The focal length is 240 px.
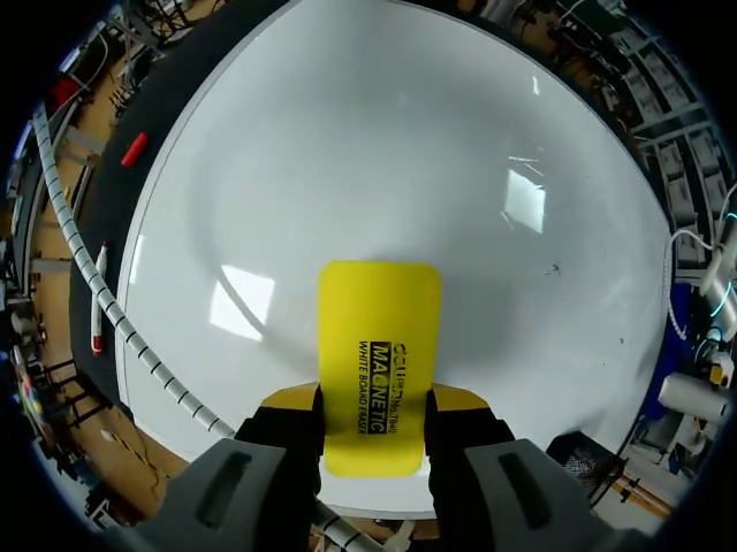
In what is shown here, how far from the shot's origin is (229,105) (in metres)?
0.135

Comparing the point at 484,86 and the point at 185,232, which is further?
the point at 484,86

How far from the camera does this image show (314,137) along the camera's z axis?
0.474ft

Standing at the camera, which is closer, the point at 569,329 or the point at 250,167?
the point at 250,167

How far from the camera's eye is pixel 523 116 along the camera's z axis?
0.164m

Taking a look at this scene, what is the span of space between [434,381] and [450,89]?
24.0 cm

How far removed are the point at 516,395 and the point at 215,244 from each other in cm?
26.3

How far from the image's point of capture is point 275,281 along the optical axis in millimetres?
144

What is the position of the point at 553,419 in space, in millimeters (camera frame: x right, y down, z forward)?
(191, 147, 175)

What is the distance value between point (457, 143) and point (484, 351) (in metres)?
0.158

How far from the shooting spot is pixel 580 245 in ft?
0.567

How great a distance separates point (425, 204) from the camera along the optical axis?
154 millimetres

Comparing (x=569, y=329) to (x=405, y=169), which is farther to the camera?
(x=569, y=329)

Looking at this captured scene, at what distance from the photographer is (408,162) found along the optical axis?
0.152 m

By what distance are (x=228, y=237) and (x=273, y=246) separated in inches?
1.37

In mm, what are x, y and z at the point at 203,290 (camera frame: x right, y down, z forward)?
(-119, 6, 138)

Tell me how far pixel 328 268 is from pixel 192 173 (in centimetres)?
15.3

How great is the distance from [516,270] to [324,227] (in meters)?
0.143

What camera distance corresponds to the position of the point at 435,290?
0.090 m

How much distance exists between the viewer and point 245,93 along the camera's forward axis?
13.6cm

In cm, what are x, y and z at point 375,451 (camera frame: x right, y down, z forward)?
(0.0, 7.3, 8.6)
